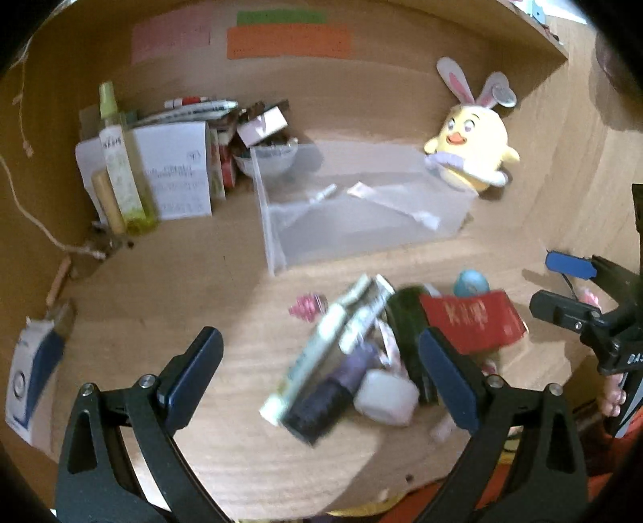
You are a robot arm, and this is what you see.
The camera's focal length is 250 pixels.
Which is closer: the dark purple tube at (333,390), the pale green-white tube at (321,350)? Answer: The dark purple tube
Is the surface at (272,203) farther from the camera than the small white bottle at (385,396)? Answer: Yes
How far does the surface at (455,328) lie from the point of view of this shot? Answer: 16.5 centimetres
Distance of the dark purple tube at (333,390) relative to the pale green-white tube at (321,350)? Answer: 3.7 centimetres
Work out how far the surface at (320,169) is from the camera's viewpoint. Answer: 34.6 centimetres
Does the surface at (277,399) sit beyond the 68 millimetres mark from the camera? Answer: Yes
